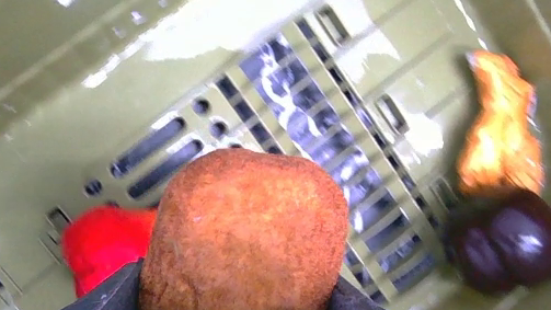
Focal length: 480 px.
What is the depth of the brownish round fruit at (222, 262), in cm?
11.8
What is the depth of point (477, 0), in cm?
28.3
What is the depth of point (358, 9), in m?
0.28
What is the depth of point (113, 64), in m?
0.26
